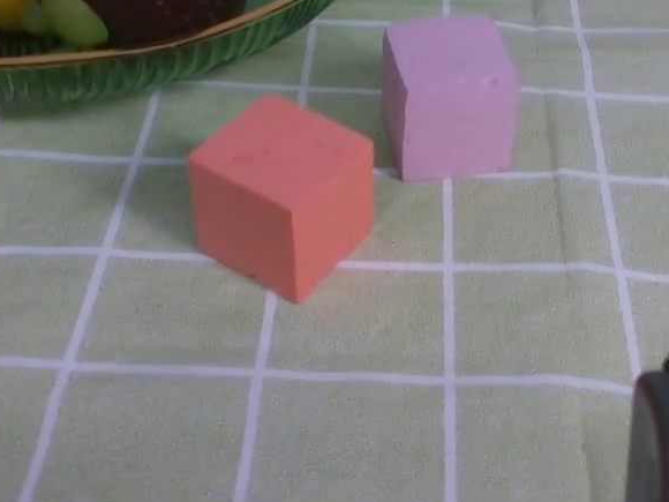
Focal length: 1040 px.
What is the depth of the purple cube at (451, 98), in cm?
31.7
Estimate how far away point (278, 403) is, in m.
0.26
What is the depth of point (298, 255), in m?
0.27
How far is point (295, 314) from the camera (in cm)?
28.0
